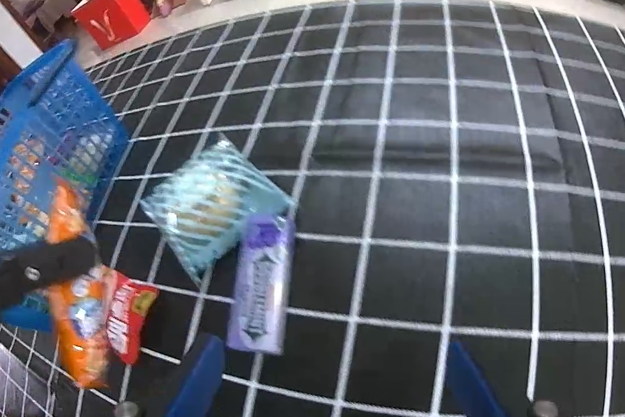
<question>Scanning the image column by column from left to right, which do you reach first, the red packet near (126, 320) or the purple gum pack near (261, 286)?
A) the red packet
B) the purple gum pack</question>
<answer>A) the red packet</answer>
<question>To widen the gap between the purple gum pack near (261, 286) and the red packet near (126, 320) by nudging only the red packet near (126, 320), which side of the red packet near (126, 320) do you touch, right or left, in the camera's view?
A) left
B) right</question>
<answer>B) right</answer>
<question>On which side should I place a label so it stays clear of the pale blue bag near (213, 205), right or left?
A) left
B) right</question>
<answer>B) right</answer>
